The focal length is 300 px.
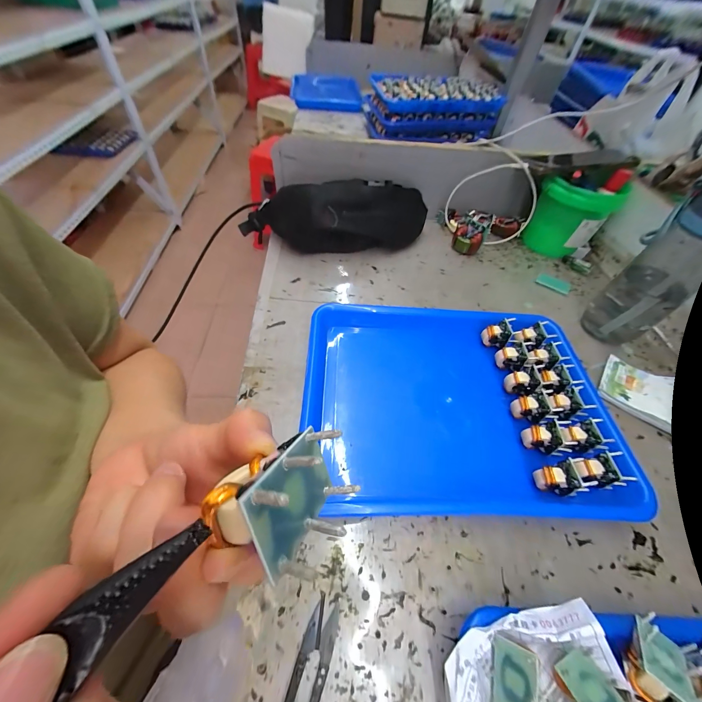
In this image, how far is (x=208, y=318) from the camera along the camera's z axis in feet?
4.693

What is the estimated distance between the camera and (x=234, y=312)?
1.464 m

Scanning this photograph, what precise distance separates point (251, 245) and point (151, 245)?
63.1cm

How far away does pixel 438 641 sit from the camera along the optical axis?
22.5 cm

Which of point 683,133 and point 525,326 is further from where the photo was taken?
point 683,133

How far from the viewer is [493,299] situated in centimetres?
46.7

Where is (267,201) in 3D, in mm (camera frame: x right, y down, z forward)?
(-141, -252, 498)

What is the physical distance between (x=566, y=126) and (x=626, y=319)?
1.638 ft

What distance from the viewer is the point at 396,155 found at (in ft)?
1.609

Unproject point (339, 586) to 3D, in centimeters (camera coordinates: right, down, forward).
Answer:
(-1.0, 19.2, 24.1)

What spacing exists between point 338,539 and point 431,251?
0.462 metres

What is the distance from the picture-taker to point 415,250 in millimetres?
522

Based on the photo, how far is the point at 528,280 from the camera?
496 millimetres

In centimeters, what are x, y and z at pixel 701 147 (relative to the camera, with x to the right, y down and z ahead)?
(50.8, -29.5, 42.9)

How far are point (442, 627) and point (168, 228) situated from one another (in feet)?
7.333

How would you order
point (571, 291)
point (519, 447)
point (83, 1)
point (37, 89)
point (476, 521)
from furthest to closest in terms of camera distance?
point (37, 89), point (83, 1), point (571, 291), point (519, 447), point (476, 521)

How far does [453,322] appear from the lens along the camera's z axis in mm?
394

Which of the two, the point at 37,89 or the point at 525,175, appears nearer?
the point at 525,175

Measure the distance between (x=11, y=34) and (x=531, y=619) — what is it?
7.551ft

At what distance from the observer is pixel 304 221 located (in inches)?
19.77

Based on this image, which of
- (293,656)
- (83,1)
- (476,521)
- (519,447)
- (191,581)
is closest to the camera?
(191,581)

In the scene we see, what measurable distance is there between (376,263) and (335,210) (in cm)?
10.5

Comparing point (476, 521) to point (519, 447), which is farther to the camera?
point (519, 447)
